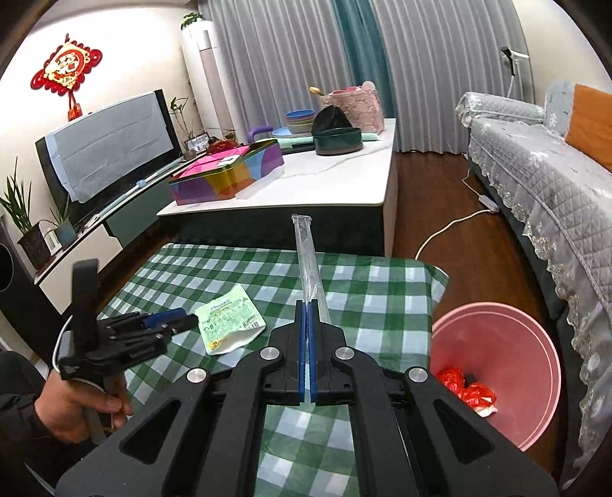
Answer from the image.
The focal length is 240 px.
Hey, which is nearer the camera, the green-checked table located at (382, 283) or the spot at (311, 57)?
green-checked table located at (382, 283)

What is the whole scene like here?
It is a living room with a lace-covered sofa on the right, a covered screen on the left and grey and teal curtains at the back. A white-topped table holds a colourful box and other items, and a green and white checked cloth lies in front of it. A black gripper reaches in from the bottom, and a hand holds a similar device on the left.

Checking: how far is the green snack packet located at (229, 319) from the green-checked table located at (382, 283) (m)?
0.24

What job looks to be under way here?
Possibly tidying up rubbish

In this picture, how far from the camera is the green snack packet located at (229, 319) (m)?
0.34

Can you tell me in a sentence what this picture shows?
A living room seen from behind a black gripper, with a person's hand holding another black device on the left and a checked cloth in the middle.

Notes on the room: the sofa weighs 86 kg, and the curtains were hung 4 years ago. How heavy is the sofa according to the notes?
The notes say the sofa weighs 86 kg.

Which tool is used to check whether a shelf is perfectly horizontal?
A spirit level

